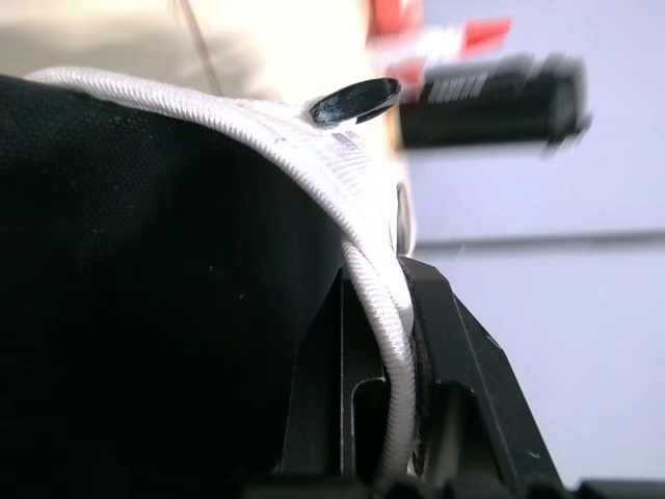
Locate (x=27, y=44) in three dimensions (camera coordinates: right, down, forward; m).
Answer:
(-0.074, -0.050, 0.097)

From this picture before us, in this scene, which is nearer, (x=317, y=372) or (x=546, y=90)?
(x=317, y=372)

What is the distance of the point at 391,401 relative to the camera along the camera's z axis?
60mm

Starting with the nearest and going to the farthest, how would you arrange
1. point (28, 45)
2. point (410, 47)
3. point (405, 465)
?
point (405, 465), point (28, 45), point (410, 47)

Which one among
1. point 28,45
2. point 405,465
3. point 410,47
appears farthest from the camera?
point 410,47

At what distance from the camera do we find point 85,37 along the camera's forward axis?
11.5 cm

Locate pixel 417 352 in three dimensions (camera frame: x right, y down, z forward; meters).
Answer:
(0.013, 0.016, 0.064)

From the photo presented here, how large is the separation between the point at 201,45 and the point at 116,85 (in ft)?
0.412

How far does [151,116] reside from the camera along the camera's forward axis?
2.84 inches

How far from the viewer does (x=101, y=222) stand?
0.070 meters

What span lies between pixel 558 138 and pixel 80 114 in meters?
0.466

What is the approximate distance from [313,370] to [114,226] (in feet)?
0.143

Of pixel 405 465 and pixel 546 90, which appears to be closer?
pixel 405 465

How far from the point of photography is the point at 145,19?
0.460 feet

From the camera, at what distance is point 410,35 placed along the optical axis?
396 mm

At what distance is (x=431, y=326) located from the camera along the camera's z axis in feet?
0.209

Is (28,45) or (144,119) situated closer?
(144,119)

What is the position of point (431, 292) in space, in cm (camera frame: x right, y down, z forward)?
(1.7, 0.7, 7.1)

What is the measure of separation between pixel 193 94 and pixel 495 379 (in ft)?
0.217

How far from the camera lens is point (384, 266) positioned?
0.065 m

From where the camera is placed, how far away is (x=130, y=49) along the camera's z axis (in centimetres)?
13.2

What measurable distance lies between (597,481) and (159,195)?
81 millimetres
